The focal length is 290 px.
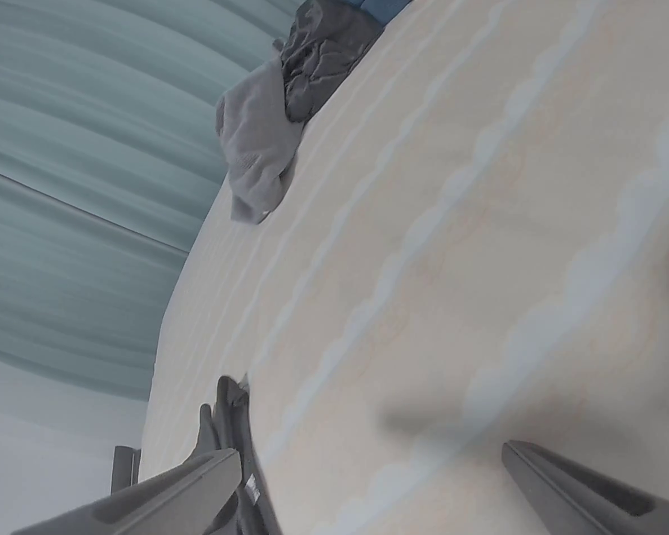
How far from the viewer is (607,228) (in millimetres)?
70

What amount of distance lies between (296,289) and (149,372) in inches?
97.41

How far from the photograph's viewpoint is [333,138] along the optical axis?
0.294m

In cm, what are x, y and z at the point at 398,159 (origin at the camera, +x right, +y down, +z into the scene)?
(3.9, -7.0, 18.1)

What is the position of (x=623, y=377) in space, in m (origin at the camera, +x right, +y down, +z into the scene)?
(0.077, 0.027, 0.052)

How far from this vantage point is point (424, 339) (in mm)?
114

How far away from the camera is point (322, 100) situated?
0.384 meters

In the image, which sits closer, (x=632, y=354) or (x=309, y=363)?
(x=632, y=354)

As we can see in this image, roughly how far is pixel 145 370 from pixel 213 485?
2.571 meters

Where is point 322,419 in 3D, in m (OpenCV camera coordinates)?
(-0.008, 0.082, 0.146)

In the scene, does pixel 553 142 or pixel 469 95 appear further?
pixel 469 95

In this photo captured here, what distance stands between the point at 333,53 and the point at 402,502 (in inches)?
17.96

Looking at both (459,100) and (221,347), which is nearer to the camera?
(459,100)

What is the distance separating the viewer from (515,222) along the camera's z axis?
99 mm

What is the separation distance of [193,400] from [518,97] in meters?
0.486

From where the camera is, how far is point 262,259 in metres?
0.321

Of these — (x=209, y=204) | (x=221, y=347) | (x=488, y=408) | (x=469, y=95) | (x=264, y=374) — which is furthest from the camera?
(x=209, y=204)

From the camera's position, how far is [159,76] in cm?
114.7

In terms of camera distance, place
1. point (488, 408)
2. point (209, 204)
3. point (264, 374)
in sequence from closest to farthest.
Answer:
point (488, 408)
point (264, 374)
point (209, 204)

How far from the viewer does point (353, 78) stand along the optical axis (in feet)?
1.104

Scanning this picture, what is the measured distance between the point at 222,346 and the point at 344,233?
232 mm

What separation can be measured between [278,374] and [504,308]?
16.4 centimetres

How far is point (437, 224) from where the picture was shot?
133 mm
